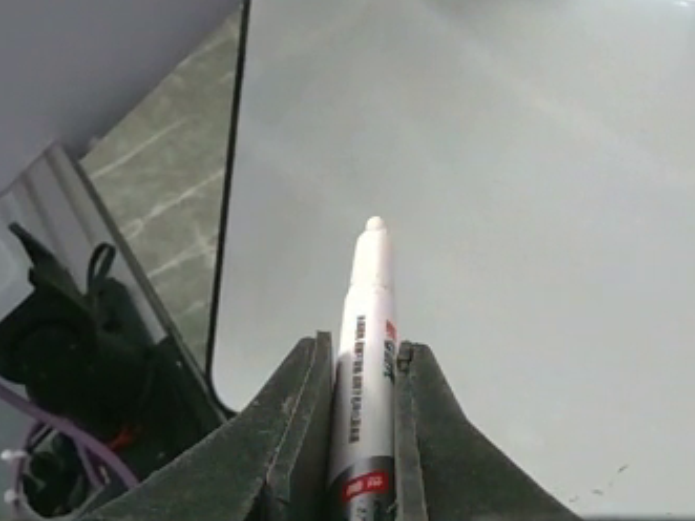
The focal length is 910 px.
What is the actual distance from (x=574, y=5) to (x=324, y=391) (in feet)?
1.06

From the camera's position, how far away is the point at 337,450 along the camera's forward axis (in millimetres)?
120

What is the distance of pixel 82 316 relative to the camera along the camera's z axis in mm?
552

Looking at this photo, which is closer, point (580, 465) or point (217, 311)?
point (580, 465)

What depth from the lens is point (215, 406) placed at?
0.61 meters

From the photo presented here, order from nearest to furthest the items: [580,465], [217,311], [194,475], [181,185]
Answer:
[194,475]
[580,465]
[217,311]
[181,185]

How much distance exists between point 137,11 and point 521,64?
1.591 ft

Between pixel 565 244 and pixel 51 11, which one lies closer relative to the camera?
pixel 565 244

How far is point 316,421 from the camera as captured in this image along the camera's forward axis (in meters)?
0.12

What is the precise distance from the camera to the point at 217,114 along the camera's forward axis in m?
0.75

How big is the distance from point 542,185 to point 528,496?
1.126 ft

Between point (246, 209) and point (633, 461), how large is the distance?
0.26 meters

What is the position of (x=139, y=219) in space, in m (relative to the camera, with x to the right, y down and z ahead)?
(-0.166, -0.033, 0.742)

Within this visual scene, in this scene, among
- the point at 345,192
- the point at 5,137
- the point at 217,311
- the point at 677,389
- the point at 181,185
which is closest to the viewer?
the point at 677,389

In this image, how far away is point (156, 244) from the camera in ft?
2.35

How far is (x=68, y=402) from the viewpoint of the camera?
57.3cm

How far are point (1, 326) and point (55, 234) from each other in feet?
0.87

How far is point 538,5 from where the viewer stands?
410mm

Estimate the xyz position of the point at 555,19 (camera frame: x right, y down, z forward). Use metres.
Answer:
(0.094, -0.109, 0.406)

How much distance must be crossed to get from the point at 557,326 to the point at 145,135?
0.48 metres

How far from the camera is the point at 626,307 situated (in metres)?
0.40

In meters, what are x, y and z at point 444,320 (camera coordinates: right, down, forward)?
(0.048, 0.030, 0.450)

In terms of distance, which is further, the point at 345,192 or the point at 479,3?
the point at 345,192
